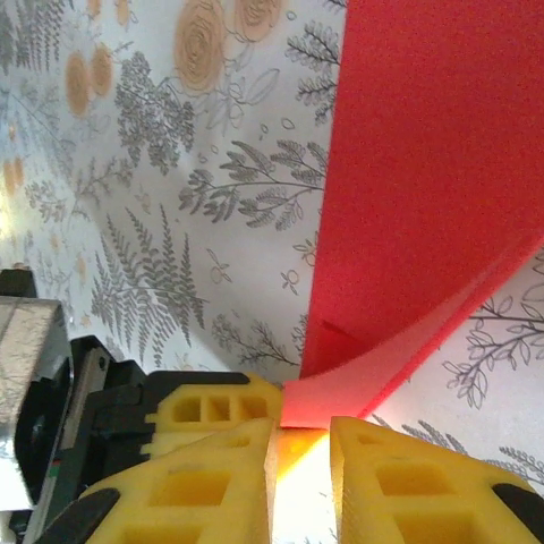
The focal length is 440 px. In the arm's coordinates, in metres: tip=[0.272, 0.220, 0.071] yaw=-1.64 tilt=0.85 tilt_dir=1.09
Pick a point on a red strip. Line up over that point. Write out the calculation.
Red strip: at (487, 116)
Where the gripper would land: (442, 367)
Offset right in the image ~ 0.013 m
Offset up in the image ~ 0.071 m
Image right, in the arm's axes = (cos(yaw), sin(yaw)) = (cos(-1.64), sin(-1.64)) = (-0.069, -0.998)
Image up, in the arm's axes = (-sin(yaw), cos(yaw)) = (0.998, -0.069)
Move = offset right * image right + offset up * image up = 0.013 * (-0.069, -0.998) + 0.071 * (0.998, -0.069) = (0.070, -0.018) m
New position = tip + move = (0.272, 0.220) + (0.070, -0.018) = (0.342, 0.202) m
Distance to move = sqrt(0.070**2 + (-0.018)**2) = 0.072 m
Lined up before the move (within 0.02 m)? 0.072 >= 0.02, so no
